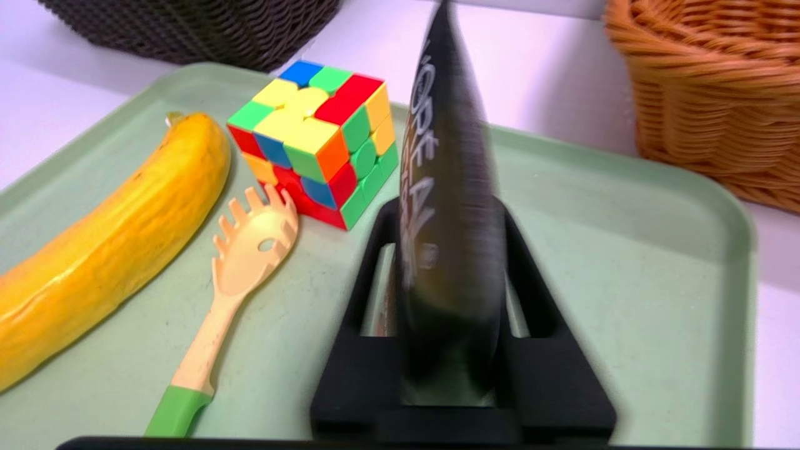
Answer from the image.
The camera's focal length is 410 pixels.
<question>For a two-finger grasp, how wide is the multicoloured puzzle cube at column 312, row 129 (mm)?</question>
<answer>76</answer>
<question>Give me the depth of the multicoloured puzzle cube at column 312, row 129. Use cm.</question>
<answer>17.5</answer>
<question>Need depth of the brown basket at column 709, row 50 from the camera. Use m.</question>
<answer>0.132</answer>
